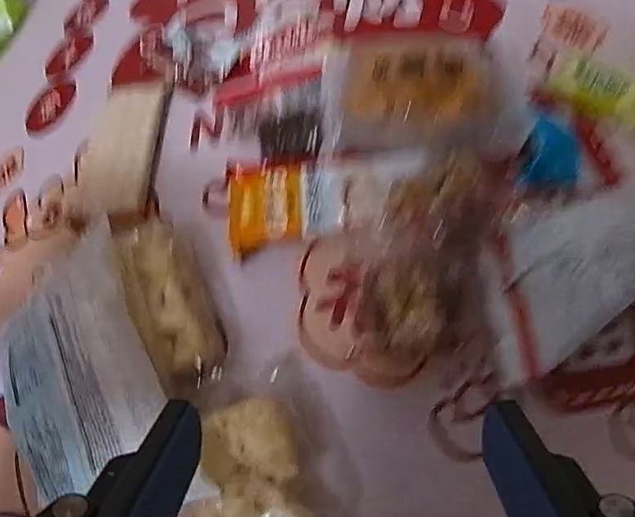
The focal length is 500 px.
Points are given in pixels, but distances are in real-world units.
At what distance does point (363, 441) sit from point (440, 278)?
88mm

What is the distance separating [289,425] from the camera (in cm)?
21.8

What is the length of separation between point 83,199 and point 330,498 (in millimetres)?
245

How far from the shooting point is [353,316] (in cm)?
25.9

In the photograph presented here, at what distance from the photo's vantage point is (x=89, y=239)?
0.243m

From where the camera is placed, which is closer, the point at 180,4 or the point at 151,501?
the point at 151,501

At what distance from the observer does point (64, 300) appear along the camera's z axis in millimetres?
235

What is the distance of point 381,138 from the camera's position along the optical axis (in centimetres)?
26.1

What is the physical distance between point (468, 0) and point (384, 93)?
0.167 meters

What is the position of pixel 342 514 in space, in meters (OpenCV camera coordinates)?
(0.011, 0.124, 0.218)

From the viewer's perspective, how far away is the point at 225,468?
207 millimetres

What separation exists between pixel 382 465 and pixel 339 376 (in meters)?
0.050

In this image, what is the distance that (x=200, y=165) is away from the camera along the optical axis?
32.0 cm

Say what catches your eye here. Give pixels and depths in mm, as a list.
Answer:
- silver packet [576,269]: 194 mm
- orange bar [267,204]: 273 mm
- nut bag [414,261]: 229 mm

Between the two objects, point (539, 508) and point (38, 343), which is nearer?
point (539, 508)

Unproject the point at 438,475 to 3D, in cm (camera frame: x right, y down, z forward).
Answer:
(5.7, 10.4, 21.7)

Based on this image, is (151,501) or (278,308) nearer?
(151,501)

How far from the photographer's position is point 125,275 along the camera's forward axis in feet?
0.805
